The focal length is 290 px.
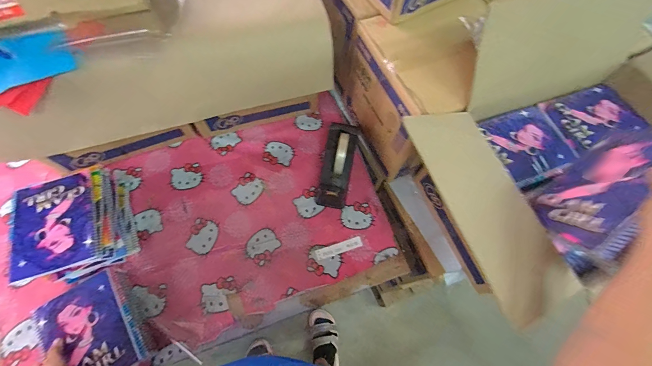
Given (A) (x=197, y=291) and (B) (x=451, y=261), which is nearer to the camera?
(A) (x=197, y=291)

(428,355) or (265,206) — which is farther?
(428,355)

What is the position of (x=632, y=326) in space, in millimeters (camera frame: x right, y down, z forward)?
(306, 143, 285)

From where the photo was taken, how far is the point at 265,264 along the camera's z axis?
2.229 feet

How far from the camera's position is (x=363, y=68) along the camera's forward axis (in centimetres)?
66.1

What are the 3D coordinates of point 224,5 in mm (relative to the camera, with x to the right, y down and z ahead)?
(-204, -357, 577)

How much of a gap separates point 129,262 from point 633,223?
896 millimetres

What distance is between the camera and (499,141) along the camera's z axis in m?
0.58

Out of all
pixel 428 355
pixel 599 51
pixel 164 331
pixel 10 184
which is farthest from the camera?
pixel 428 355

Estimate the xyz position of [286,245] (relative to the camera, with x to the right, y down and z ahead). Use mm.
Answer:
(-96, 152, 696)

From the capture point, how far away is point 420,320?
1.25 metres

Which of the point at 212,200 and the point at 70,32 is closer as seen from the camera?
the point at 70,32

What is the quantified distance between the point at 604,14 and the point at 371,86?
0.40 metres

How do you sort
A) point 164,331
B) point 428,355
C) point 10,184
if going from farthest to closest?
point 428,355 → point 10,184 → point 164,331

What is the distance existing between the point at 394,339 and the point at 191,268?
1.00 m

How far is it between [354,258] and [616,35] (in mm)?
650

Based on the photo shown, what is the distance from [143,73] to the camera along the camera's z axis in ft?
1.79

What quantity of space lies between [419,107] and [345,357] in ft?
4.02

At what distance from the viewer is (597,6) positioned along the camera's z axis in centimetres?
46.3

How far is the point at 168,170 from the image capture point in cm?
76.6

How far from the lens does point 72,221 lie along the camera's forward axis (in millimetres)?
586

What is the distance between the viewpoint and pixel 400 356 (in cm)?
124.0

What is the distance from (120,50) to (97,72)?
58mm
